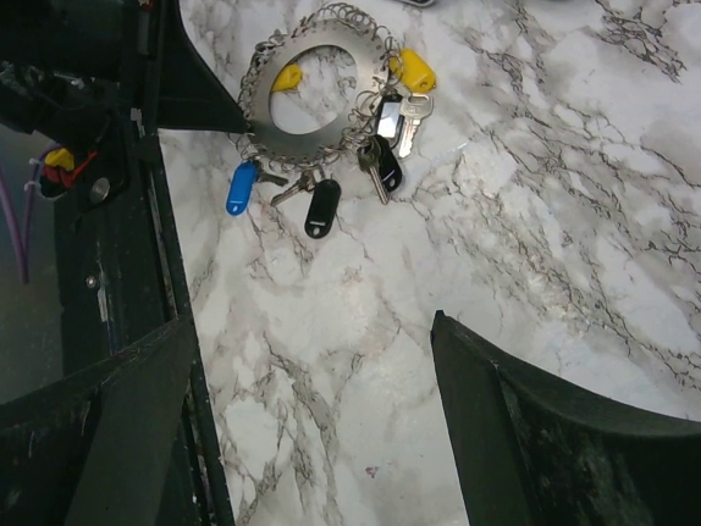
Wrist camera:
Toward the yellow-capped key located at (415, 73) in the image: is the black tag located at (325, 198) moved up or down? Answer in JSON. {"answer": "up"}
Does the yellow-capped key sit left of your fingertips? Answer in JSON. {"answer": false}
